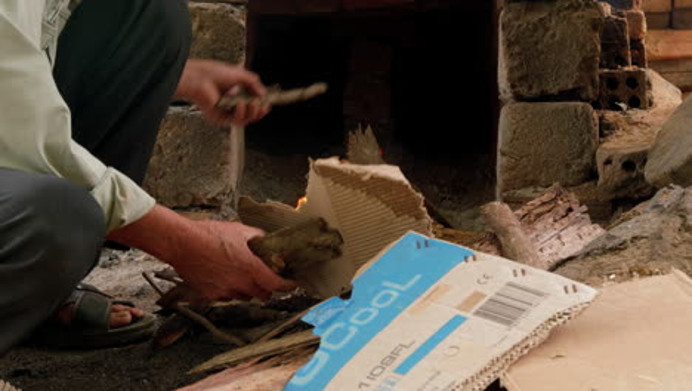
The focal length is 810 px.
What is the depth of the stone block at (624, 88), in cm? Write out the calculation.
Opposite edges: (598, 88), (650, 88)
Physical size ≈ 22.7 cm
Apparent size = 650 - 598 = 52 px
Depth = focal length · physical size / apparent size = 810 · 22.7 / 52 = 353.6 cm
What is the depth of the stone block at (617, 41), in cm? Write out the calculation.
Opposite edges: (614, 15), (614, 68)
Physical size ≈ 24.5 cm
Apparent size = 68 - 15 = 53 px
Depth = focal length · physical size / apparent size = 810 · 24.5 / 53 = 374.4 cm
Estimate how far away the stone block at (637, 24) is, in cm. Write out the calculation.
Opposite edges: (633, 9), (640, 38)
Physical size ≈ 14.9 cm
Apparent size = √((640 - 633)² + (38 - 9)²) = 30 px
Depth = focal length · physical size / apparent size = 810 · 14.9 / 30 = 402.3 cm
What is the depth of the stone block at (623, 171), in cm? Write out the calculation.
Opposite edges: (623, 142), (623, 198)
Physical size ≈ 20.2 cm
Apparent size = 198 - 142 = 56 px
Depth = focal length · physical size / apparent size = 810 · 20.2 / 56 = 292.2 cm
